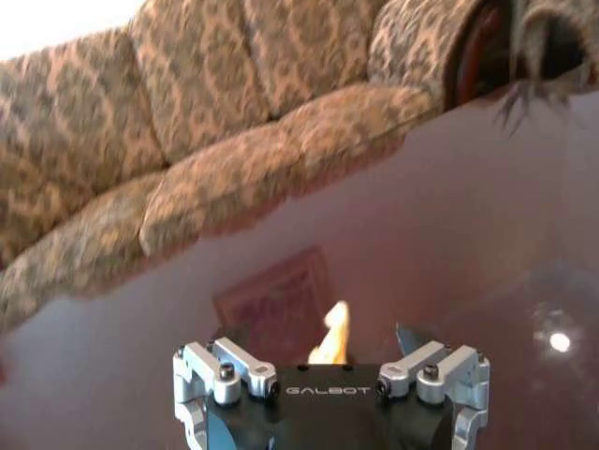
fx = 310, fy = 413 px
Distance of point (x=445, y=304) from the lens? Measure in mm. 303 mm.
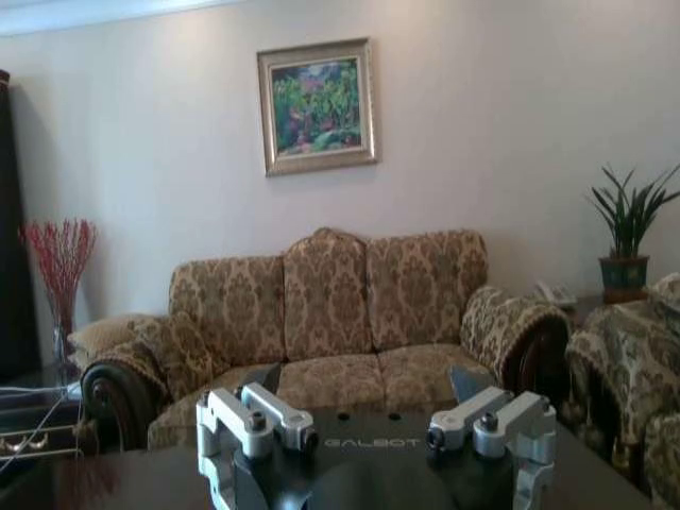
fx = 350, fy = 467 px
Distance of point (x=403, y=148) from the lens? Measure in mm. 2456 mm.
